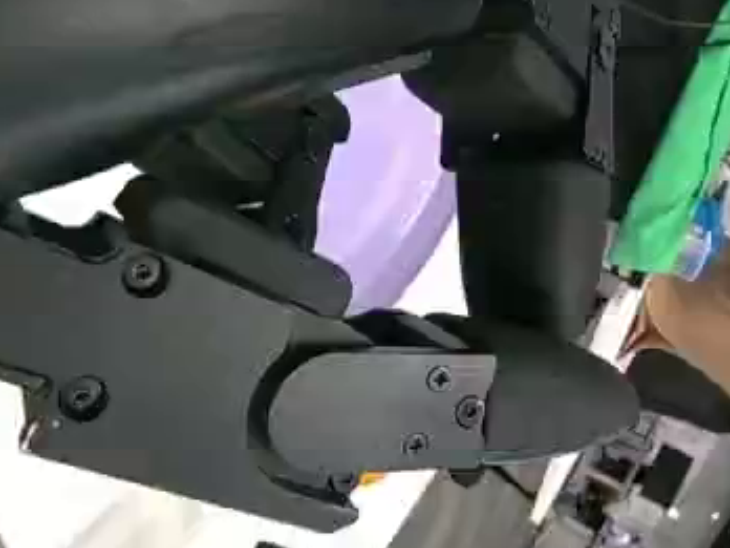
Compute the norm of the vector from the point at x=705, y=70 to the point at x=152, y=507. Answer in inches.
about 27.6 inches

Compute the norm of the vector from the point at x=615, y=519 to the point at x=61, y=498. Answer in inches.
about 223.2 inches

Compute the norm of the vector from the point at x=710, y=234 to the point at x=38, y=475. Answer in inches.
about 48.4 inches

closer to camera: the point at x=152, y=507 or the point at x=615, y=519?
the point at x=152, y=507

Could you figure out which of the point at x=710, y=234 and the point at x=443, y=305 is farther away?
the point at x=710, y=234

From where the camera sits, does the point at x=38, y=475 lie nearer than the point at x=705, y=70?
yes

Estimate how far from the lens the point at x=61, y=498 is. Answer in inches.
about 12.2 inches

